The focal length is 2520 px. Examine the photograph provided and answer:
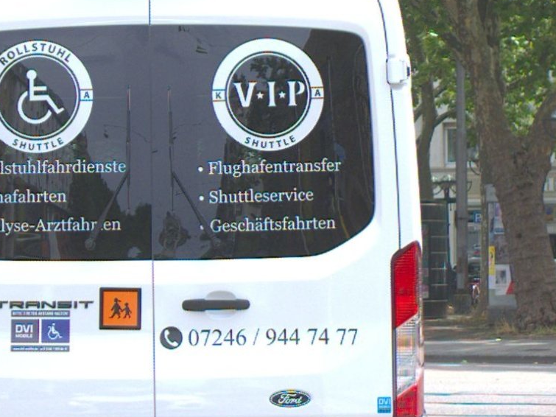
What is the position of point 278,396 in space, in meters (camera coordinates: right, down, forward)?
(0.00, 0.63, 8.54)

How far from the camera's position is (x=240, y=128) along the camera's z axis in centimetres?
865

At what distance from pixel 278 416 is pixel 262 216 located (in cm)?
68

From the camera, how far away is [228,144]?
8747mm

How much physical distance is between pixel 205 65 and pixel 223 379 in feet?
3.49

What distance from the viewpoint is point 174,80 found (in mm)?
8690

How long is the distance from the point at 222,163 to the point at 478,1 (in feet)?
123

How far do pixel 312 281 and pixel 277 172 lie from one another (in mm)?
390

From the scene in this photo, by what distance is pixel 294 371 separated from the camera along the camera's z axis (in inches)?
338

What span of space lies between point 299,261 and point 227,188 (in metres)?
0.35

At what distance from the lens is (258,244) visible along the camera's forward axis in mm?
8639

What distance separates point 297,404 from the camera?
8544 millimetres

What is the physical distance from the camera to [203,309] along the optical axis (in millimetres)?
8683

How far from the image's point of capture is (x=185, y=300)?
870cm

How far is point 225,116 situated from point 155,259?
1.85 ft

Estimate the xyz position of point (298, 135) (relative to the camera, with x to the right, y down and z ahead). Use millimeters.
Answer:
(70, -251, 8707)

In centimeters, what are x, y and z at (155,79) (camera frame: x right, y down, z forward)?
(-42, -43, 860)

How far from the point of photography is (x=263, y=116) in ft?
28.2
